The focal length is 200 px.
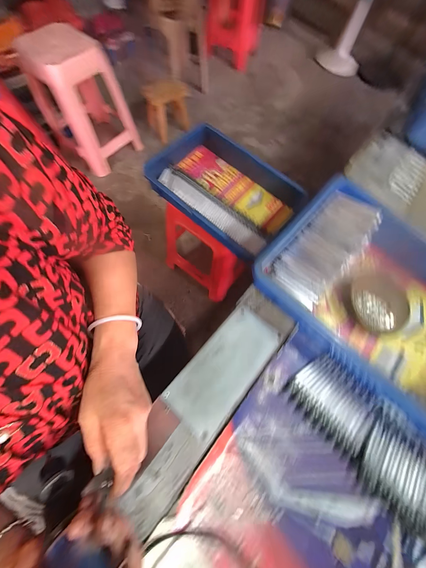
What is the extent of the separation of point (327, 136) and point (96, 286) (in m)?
1.681

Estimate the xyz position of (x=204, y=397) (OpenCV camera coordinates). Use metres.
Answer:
(-0.013, 0.177, 0.310)

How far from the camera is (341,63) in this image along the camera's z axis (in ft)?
5.454

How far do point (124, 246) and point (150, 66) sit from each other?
1922 mm

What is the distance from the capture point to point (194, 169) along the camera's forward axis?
2.197 feet

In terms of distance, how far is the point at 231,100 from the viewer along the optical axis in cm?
140.4

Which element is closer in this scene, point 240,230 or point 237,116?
point 240,230

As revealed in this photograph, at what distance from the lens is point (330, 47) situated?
1.602 metres

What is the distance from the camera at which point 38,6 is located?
44.57 inches

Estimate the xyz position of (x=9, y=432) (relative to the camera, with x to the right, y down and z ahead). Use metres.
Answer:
(-0.180, 0.132, 0.177)

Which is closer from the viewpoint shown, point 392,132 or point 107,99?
point 392,132

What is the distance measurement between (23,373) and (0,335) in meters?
0.042

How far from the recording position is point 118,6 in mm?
1262

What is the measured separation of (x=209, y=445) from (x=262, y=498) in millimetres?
97

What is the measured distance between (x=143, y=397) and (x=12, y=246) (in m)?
0.192

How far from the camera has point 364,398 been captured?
1.090 ft

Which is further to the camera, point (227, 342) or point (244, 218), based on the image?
point (244, 218)

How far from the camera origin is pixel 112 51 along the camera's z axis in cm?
133.6

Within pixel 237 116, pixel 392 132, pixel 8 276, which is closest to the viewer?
pixel 8 276

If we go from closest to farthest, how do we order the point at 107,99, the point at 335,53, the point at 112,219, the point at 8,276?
the point at 8,276 → the point at 112,219 → the point at 107,99 → the point at 335,53

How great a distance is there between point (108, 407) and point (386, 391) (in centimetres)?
42.5

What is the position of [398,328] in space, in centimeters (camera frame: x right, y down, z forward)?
(34.1, 8.1, 36.7)

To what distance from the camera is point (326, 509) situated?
0.284m
